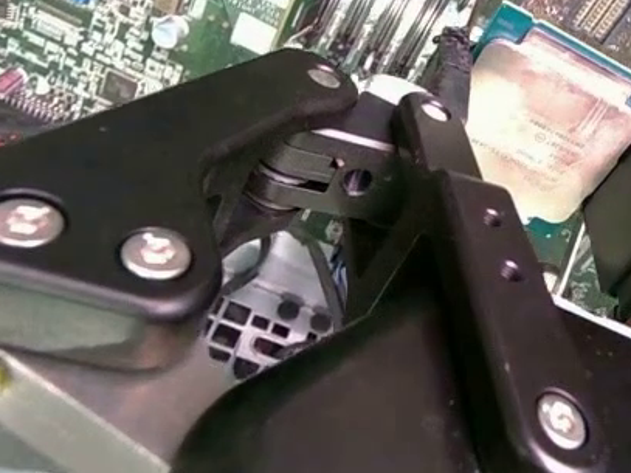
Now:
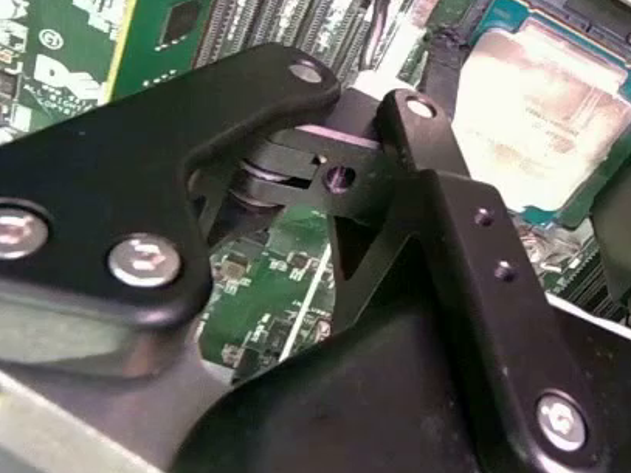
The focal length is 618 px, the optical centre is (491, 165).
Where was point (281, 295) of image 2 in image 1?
hidden
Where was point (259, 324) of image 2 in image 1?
hidden
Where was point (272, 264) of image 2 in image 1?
hidden
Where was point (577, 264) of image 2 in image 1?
out of view
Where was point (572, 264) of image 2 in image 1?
hidden
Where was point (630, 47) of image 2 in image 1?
out of view
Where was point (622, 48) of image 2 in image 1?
out of view
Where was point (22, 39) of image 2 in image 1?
out of view
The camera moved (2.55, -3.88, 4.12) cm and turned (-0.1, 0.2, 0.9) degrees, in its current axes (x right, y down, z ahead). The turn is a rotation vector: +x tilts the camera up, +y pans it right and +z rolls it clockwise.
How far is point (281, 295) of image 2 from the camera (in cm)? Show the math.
Same point in image 1: hidden, so can't triangulate
Estimated depth ≈ 19.8 cm
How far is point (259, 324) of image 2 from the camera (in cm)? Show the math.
Same point in image 1: hidden, so can't triangulate
Estimated depth ≈ 20.6 cm
